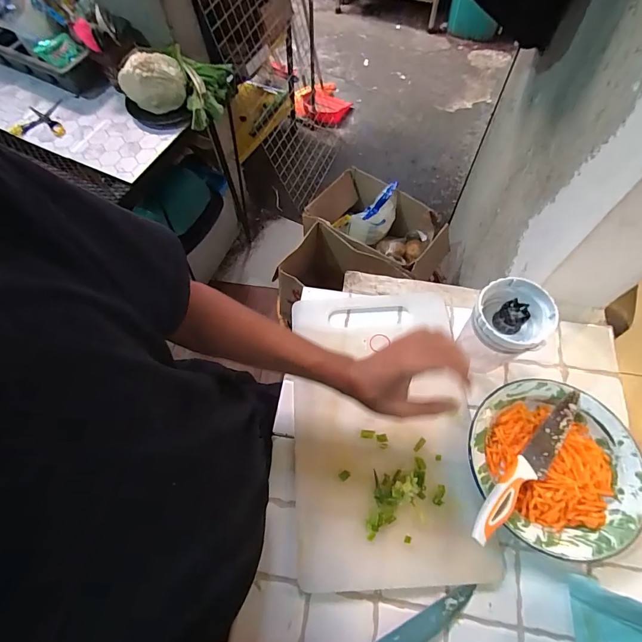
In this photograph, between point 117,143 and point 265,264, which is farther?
point 265,264

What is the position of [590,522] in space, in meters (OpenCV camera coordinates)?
(0.334, 0.250, 0.459)

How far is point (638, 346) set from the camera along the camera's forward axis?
1.540 metres

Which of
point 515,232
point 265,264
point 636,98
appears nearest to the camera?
point 636,98

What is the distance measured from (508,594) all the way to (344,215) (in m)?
0.947

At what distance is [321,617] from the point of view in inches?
17.31

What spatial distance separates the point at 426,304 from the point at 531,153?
40.8cm

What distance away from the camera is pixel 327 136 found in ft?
7.138

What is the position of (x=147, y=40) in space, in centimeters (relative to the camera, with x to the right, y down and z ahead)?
(-54.8, -88.5, 117.1)

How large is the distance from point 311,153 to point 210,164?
2.159 feet

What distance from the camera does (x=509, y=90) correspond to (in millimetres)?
847

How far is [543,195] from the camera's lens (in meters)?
0.628

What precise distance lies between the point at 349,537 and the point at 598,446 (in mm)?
355

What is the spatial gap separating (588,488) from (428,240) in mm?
761

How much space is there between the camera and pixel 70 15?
0.969 metres

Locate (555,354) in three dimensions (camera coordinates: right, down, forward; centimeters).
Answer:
(35.6, 5.0, 56.3)

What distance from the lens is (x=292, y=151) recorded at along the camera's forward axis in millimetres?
1812

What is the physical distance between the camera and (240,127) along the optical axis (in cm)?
200.5

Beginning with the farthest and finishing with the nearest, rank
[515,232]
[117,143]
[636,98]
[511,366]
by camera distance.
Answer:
[117,143], [515,232], [511,366], [636,98]

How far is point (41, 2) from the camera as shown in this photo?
1.053 meters

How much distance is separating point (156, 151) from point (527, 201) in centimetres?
94.8

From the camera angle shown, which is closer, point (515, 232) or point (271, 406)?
point (271, 406)

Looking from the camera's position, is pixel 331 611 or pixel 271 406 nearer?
pixel 331 611
